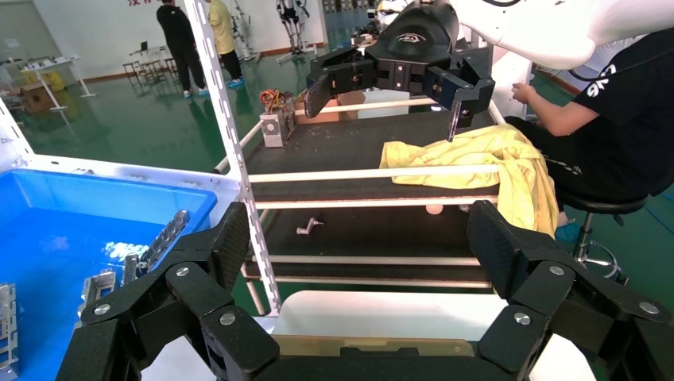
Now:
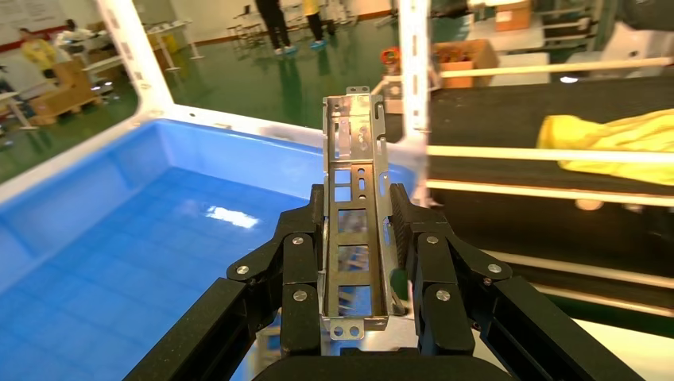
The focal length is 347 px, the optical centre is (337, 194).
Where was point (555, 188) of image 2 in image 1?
[388, 198]
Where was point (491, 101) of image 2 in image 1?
[352, 132]
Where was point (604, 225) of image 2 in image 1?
[445, 224]
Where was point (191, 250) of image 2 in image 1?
[44, 266]
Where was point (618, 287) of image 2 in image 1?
[451, 271]
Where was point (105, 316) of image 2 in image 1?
out of view
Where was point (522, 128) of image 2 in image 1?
[372, 152]
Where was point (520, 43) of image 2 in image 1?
hidden
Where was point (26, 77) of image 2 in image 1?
out of view
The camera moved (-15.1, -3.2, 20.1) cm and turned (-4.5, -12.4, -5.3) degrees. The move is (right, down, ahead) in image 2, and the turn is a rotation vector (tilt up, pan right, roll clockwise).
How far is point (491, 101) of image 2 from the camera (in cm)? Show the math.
Same point in image 1: (352, 132)
Lens distortion: small
Without the rotation = (352, 132) rotated by (4.5, 12.4, 5.3) degrees = (437, 106)
Parallax in x = 437 - 491 = -54 px
Pixels from centre = 437 - 337 = 100 px
Depth = (focal length * move right - pixels from centre * move ahead) / parallax = (347 * (-15.1) - 100 * 20.1) / (-54) = (-5239.7 - 2010) / (-54) = -7249.7 / (-54) = 134.3 cm
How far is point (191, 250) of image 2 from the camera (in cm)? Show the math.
Same point in image 1: (44, 266)
Lens distortion: small
Without the rotation = (44, 266) rotated by (4.5, 12.4, 5.3) degrees = (153, 210)
Parallax in y = 210 - 250 = -40 px
Pixels from centre = 210 - 194 = 16 px
Depth = (focal length * move down - pixels from centre * move ahead) / parallax = (347 * (-3.2) - 16 * 20.1) / (-40) = (-1110.4 - 321.6) / (-40) = -1432 / (-40) = 35.8 cm
